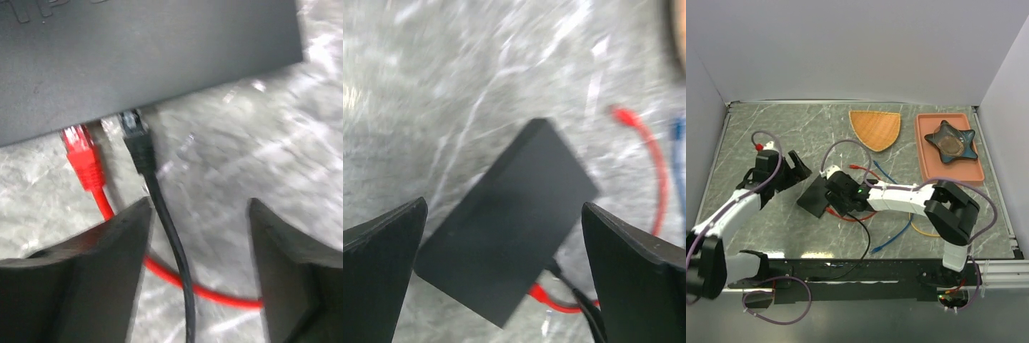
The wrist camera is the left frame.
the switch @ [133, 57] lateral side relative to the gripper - left
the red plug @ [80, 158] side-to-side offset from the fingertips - 5.8cm left
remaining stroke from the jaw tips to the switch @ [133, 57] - 3.2cm
